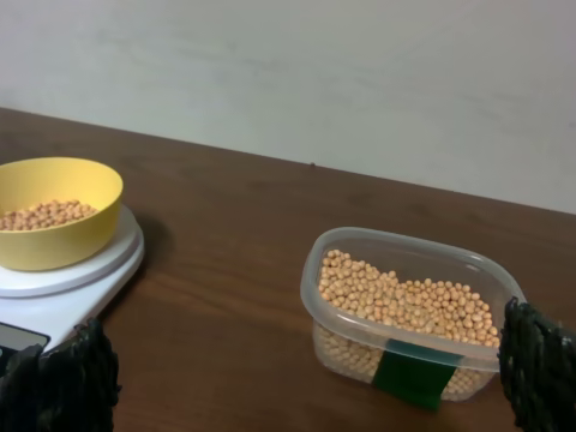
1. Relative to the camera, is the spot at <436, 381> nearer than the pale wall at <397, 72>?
Yes
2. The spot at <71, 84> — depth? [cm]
Its depth is about 64cm.
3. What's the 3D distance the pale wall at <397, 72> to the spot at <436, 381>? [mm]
~419mm
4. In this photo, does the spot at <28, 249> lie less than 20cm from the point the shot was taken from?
No
